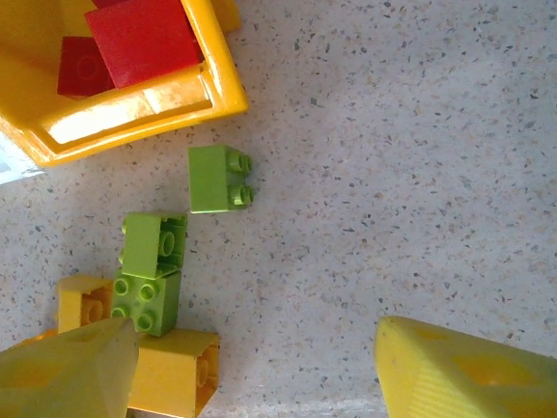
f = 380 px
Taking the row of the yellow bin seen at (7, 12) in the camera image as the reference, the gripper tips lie below it.
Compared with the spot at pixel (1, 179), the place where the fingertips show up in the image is lower.
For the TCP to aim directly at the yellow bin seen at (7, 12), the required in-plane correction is 13 cm left and 7 cm up.
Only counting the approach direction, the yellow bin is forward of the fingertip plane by 14 cm.
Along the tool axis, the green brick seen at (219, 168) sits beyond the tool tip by 10 cm.
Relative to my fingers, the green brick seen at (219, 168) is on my left.
